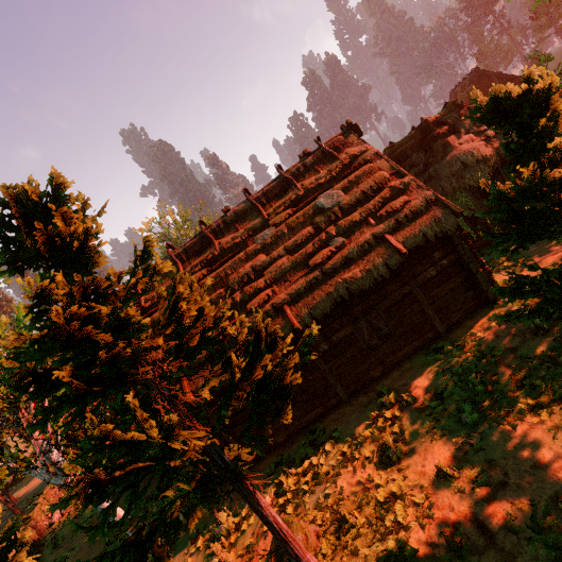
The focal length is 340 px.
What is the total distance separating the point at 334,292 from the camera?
10692 mm

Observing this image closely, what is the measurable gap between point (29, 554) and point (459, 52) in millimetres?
97199

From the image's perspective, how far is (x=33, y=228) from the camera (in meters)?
5.69

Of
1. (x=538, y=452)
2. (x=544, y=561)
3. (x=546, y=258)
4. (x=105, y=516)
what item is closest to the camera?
(x=105, y=516)

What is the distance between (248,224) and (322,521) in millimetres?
10075

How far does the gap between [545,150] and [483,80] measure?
3564 centimetres

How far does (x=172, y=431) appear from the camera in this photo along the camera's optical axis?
4.71 m

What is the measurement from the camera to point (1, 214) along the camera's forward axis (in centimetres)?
596

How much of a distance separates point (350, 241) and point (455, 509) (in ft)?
25.0

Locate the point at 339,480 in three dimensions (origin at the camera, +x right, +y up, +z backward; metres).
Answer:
(1.48, -5.01, -8.43)

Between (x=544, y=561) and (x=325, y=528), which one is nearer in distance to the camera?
(x=544, y=561)

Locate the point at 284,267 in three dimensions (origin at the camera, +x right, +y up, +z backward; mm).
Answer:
(135, 479, -11850)

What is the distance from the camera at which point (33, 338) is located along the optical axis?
449cm

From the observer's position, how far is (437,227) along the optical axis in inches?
410

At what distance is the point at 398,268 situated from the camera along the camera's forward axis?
1089 cm

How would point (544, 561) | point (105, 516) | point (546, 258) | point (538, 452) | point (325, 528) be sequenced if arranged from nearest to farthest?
point (105, 516) → point (544, 561) → point (538, 452) → point (325, 528) → point (546, 258)

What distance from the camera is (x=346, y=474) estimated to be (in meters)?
8.52

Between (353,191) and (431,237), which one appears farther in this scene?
(353,191)

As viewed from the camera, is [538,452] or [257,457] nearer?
[538,452]

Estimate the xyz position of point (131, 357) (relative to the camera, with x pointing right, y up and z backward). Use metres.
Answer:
(-2.51, -1.29, -5.87)

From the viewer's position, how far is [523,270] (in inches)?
469

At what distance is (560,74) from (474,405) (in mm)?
24793

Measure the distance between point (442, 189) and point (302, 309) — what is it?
9.91m
